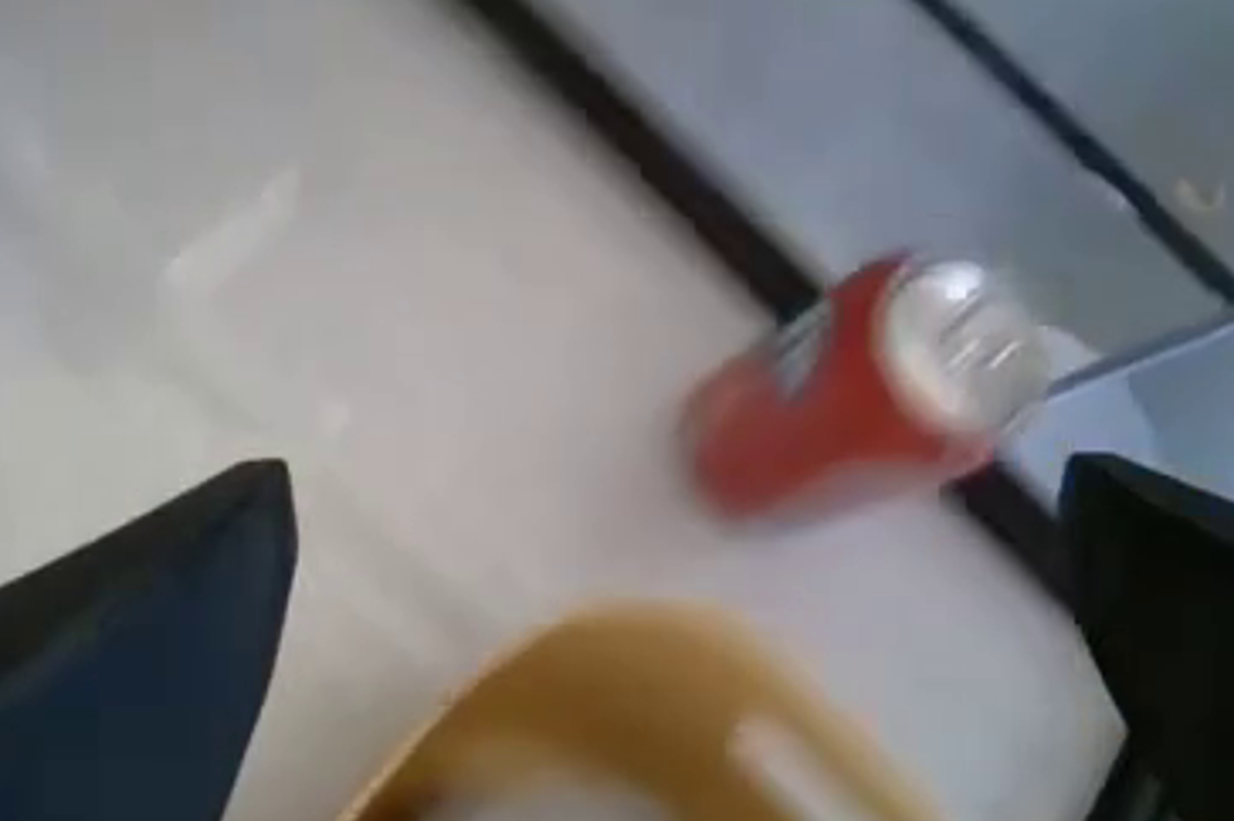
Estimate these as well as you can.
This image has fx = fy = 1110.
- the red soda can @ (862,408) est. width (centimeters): 5.9
